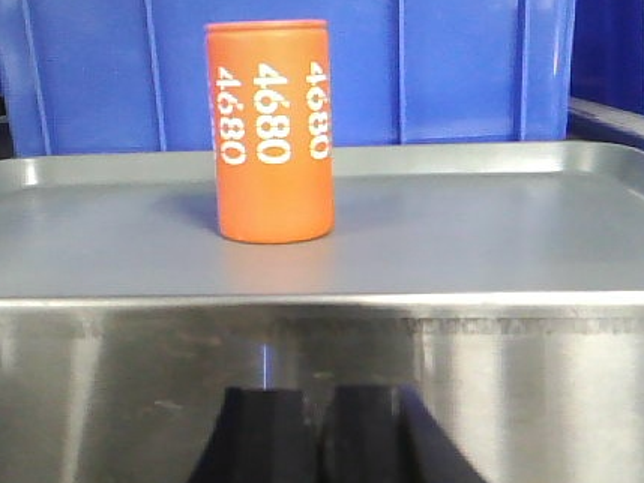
> Which sits further from the lens, the spot at (473,74) or the capacitor at (269,132)?
The spot at (473,74).
> From the camera's viewpoint, is the spot at (249,236) closer in than the spot at (475,300)? Return a boolean.
False
> Guess how far the spot at (167,59) is from the lens.
16 in.
> Estimate the true distance between the spot at (198,42) and the spot at (249,236).
7 in.
> From the camera, how far is the spot at (198,42)?
16 in.
> The spot at (334,216) is how far from the camera?
12 in.
> Can you tell if the spot at (132,396) is more than 19 in away from the camera? Return a boolean.
False
